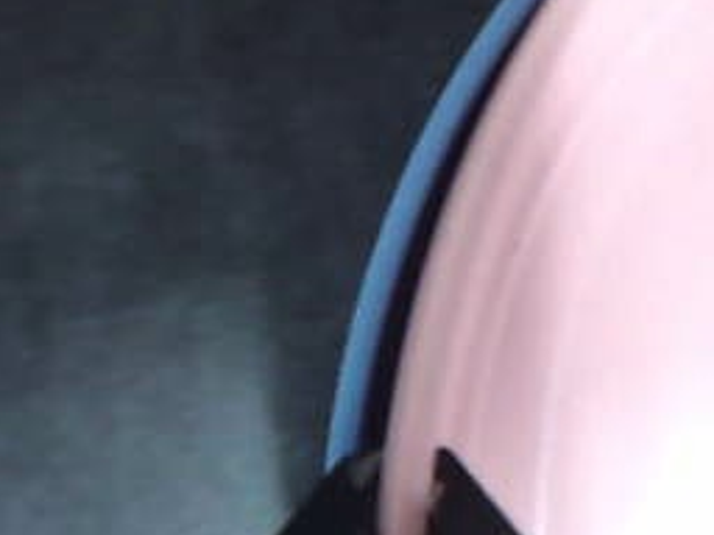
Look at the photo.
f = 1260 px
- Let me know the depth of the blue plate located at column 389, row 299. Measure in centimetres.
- Approximately 13.5 cm.
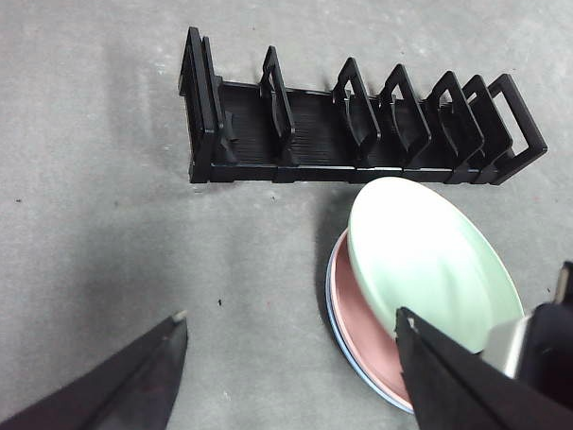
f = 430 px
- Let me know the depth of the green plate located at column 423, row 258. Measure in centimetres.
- Approximately 40.6 cm.
